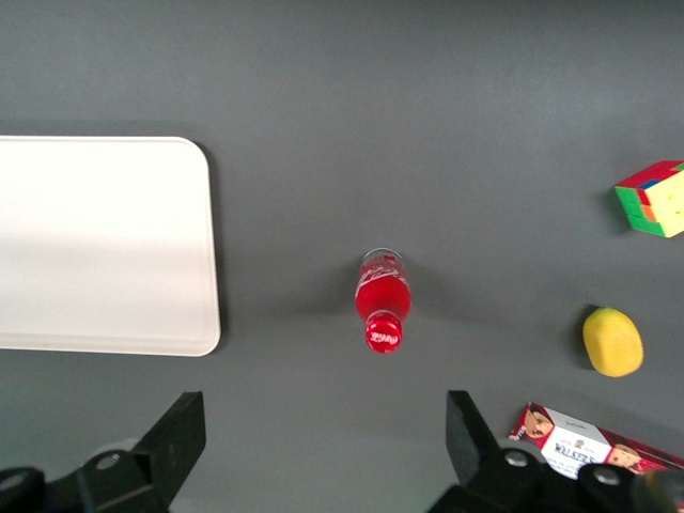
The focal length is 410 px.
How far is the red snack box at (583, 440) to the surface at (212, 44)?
62.0 cm

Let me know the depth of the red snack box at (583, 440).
48.6 cm

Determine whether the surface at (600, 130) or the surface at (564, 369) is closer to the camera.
The surface at (600, 130)

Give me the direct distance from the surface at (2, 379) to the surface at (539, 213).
72.5 cm

